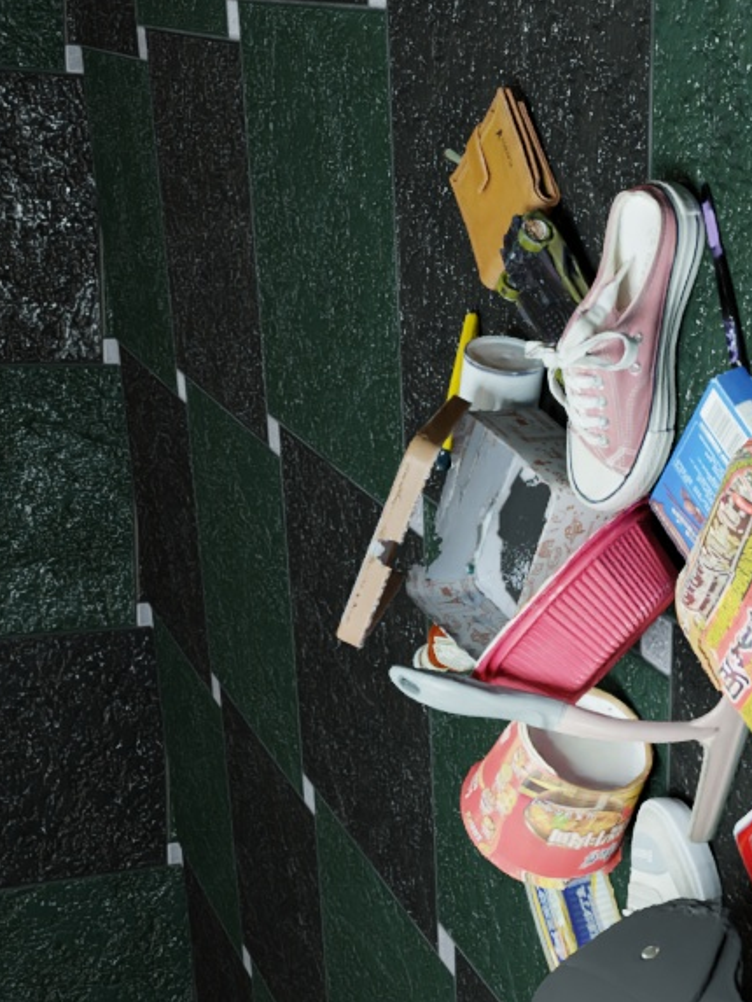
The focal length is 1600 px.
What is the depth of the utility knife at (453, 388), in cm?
136.7
